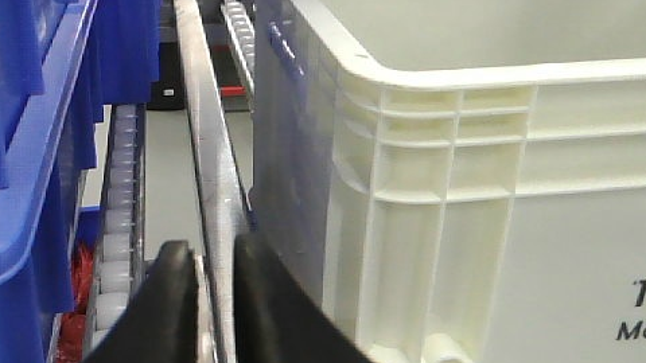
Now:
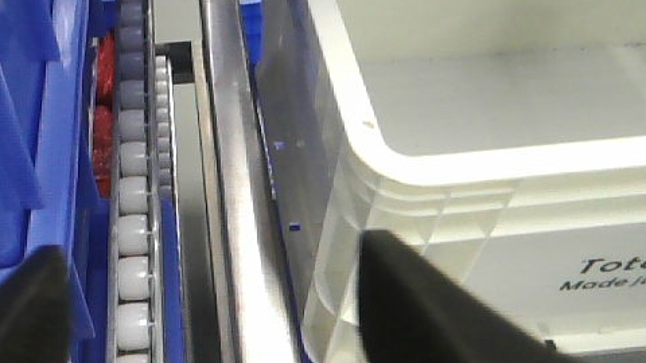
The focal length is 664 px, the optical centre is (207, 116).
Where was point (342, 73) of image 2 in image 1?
[331, 36]
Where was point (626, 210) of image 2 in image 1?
out of view
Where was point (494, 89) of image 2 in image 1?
hidden
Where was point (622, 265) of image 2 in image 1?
out of view
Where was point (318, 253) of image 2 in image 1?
[324, 279]
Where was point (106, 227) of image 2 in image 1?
[81, 341]
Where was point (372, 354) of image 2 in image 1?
on the gripper
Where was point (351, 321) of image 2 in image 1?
out of view
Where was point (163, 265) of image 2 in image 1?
out of view
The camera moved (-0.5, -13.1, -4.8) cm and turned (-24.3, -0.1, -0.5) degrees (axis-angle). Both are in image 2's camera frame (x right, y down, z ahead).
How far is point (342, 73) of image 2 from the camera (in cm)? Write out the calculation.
In image 1: (331, 36)
Lens distortion: small
Without the rotation = (331, 36) rotated by (24.3, 0.1, 0.5) degrees = (354, -284)
Parallax in y = -284 - 73 = -357 px
Pixels from centre = -284 - 116 = -400 px
Depth = (focal length * move down - pixels from centre * move ahead) / parallax = (664 * (-13.1) - (-400) * (-4.8)) / (-357) = (-8698.4 - 1920) / (-357) = -10618.4 / (-357) = 29.7 cm
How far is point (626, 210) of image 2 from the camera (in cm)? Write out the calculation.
In image 1: out of view, so can't triangulate
Depth by eye ~ 29.3 cm
